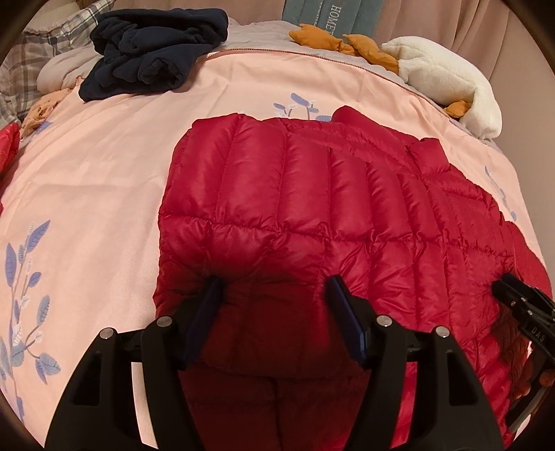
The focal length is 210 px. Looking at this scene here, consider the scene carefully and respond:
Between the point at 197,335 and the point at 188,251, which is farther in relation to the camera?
the point at 188,251

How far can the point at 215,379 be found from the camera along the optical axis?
8.1 centimetres

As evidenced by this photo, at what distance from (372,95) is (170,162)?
1.214ft

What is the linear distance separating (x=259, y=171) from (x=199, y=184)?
0.114 ft

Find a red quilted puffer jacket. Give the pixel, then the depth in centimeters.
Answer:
(295, 194), 11.9 centimeters

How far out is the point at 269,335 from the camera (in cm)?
9.3

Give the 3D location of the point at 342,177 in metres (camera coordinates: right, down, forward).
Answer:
(0.045, -0.032, 0.135)

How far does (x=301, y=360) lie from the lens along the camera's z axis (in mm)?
88

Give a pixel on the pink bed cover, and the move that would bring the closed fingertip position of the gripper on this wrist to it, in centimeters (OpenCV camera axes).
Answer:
(97, 173), offset (-18.8, -9.0, 3.2)

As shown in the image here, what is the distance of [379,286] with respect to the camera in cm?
10.9

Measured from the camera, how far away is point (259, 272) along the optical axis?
4.11 inches

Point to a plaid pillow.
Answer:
[52,37]

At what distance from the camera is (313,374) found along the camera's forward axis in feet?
0.282

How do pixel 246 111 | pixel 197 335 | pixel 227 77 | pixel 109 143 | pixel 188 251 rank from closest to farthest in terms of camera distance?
pixel 197 335
pixel 188 251
pixel 109 143
pixel 246 111
pixel 227 77

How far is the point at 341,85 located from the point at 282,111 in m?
0.156

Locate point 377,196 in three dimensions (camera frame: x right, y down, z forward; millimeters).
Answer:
(71, -20, 135)

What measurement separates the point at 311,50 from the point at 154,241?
541 mm

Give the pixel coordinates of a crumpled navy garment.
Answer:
(152, 48)

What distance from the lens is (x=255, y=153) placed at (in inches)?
4.88

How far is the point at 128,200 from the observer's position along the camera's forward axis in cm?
15.1

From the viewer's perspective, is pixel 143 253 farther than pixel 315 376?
Yes
